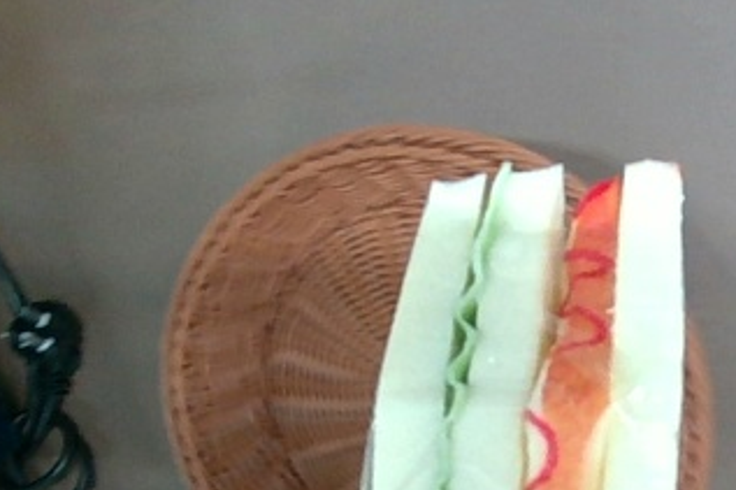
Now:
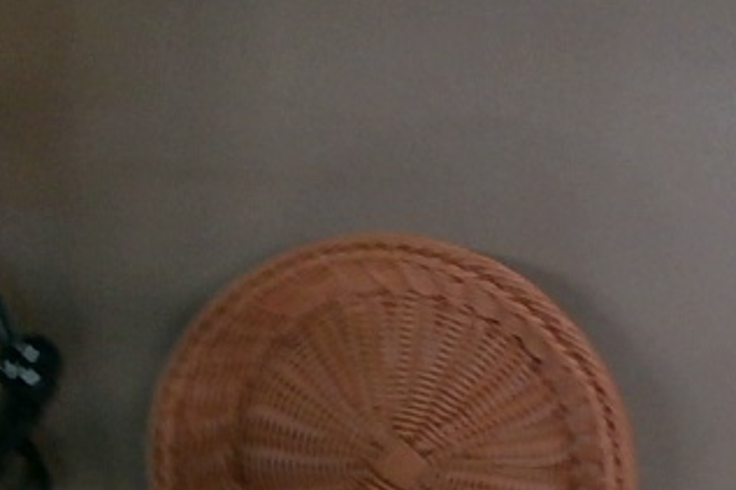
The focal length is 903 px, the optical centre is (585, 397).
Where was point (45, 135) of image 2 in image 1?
[18, 76]
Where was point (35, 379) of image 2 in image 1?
[47, 346]
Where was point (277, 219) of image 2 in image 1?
[271, 134]
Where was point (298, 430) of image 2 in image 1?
[327, 374]
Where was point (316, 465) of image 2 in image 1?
[353, 411]
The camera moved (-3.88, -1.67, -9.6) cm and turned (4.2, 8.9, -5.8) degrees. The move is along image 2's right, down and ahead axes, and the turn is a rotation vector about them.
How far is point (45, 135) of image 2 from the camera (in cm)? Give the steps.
Same point in image 1: (18, 76)
Lens distortion: small
Without the rotation = (18, 76) rotated by (-4.2, -8.9, 5.8) degrees = (-143, 49)
Shift in x = -143 - 45 = -188 px
Pixels from centre = -143 - 585 = -728 px
Depth = (focal length * move right - pixels from centre * move ahead) / shift = (903 * (-3.88) - (-728) * (-9.6)) / (-188) = (-3503.64 - 6988.8) / (-188) = -10492.44 / (-188) = 55.8 cm
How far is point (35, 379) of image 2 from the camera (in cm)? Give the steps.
Same point in image 1: (47, 346)
Lens distortion: small
Without the rotation = (47, 346) rotated by (-4.2, -8.9, 5.8) degrees = (-156, 342)
Shift in x = -156 - 35 = -191 px
Pixels from centre = -156 - 585 = -741 px
Depth = (focal length * move right - pixels from centre * move ahead) / shift = (903 * (-3.88) - (-741) * (-9.6)) / (-191) = (-3503.64 - 7113.6) / (-191) = -10617.24 / (-191) = 55.6 cm
